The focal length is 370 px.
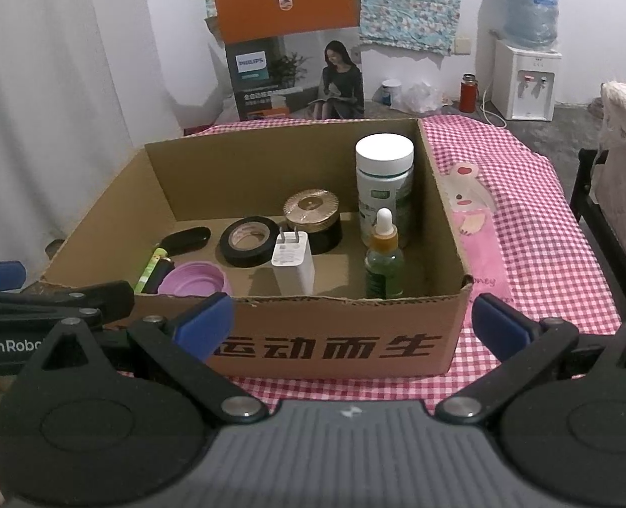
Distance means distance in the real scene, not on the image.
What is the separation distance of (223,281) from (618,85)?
773 mm

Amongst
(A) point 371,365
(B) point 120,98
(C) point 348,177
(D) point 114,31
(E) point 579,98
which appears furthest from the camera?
(E) point 579,98

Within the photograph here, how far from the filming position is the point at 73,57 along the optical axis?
1.05m

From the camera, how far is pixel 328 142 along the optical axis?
14.99 inches

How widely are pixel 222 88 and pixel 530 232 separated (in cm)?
185.9

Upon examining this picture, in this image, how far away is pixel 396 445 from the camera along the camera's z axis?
0.05 m

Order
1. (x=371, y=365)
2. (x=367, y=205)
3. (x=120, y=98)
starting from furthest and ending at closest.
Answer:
(x=120, y=98)
(x=367, y=205)
(x=371, y=365)

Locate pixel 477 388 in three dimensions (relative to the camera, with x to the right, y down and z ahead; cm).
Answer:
(2.9, 2.6, 6.2)

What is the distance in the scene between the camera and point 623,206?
1.815 ft

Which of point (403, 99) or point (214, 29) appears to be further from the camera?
point (403, 99)

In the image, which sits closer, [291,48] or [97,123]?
[291,48]

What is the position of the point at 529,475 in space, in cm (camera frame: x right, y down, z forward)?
(2.8, 3.2, 3.9)

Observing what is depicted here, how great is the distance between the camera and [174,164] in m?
0.41

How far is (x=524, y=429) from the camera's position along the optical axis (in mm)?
48

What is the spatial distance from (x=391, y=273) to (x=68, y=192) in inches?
54.22

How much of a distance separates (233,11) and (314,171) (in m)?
0.92

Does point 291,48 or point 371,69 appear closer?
point 291,48

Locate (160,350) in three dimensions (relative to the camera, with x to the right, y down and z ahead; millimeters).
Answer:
(-34, 22, 76)

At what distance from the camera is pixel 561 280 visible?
0.31 metres

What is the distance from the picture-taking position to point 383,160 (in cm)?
30.9

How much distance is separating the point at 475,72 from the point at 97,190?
1870mm

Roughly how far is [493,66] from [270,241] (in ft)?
5.82

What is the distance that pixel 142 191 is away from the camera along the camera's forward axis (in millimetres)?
399
